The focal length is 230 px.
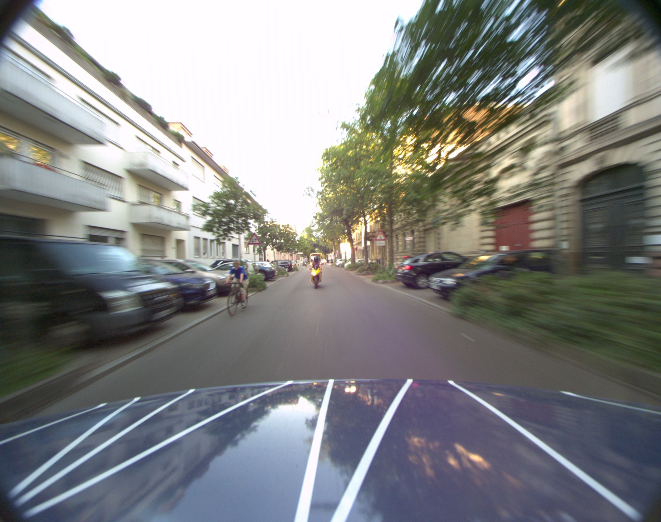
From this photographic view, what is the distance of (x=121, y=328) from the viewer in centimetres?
401

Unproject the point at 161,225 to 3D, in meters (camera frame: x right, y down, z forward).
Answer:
(-9.49, -2.11, 12.96)

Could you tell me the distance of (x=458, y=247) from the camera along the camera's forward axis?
16.4 meters

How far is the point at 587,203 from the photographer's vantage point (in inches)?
342

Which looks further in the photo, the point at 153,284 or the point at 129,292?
the point at 153,284

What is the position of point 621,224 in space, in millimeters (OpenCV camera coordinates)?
(9769, -1328, 7817)

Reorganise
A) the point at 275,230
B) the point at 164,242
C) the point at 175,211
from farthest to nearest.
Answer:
1. the point at 275,230
2. the point at 175,211
3. the point at 164,242

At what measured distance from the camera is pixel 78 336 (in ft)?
12.5

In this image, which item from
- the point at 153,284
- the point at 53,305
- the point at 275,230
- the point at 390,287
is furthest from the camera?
the point at 275,230

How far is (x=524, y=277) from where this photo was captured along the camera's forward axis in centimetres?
555

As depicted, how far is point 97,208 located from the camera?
30.2 ft

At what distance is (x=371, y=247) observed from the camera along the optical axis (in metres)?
43.8

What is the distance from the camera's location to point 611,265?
814 centimetres

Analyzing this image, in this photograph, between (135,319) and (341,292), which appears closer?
(135,319)

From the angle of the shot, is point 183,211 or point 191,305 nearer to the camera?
point 191,305

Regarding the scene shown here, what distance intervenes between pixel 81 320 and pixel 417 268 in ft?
33.1

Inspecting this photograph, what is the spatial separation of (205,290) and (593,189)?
15.0m

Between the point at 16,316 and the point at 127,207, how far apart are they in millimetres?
10780

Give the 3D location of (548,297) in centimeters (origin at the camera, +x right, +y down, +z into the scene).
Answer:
(451, 72, 484)

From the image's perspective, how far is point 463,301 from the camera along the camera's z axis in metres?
5.55

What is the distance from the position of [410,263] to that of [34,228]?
47.9ft

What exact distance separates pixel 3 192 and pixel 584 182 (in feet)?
61.7

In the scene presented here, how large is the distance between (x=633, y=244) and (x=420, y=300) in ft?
22.8
